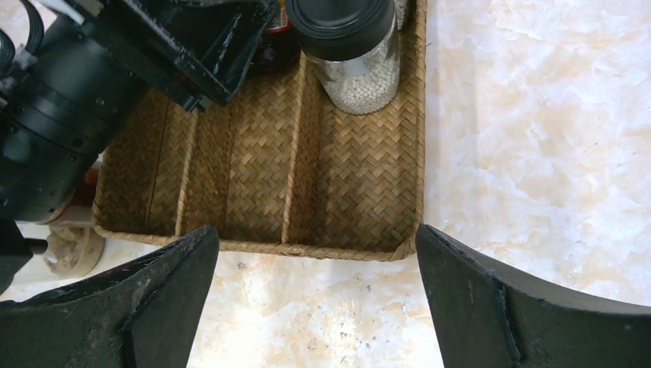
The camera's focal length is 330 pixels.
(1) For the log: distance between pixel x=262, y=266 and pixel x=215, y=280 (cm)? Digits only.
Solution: 4.8
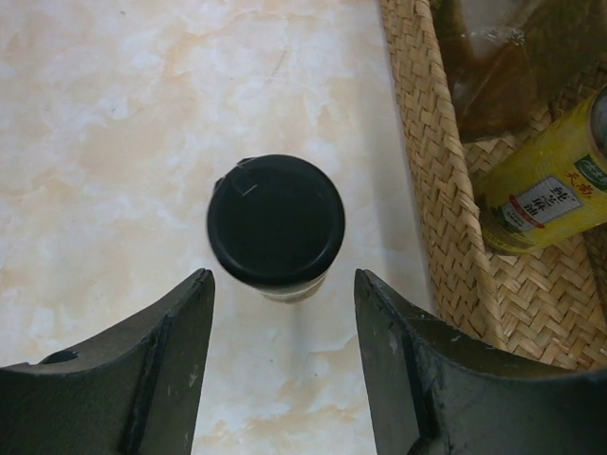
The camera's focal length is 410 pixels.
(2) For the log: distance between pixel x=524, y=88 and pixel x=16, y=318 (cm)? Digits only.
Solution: 28.9
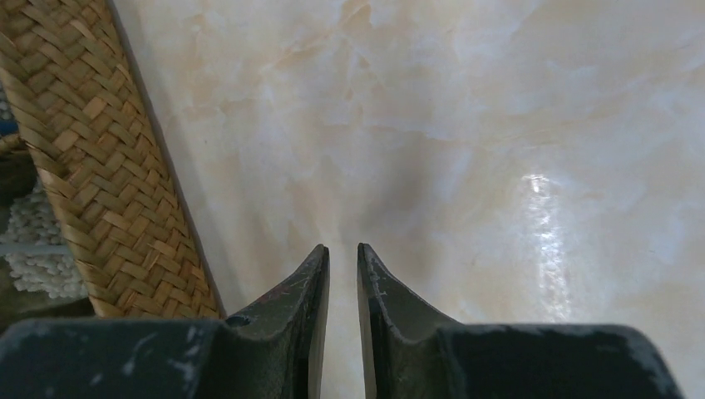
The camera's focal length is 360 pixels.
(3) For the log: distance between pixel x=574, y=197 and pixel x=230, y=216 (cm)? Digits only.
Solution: 15.7
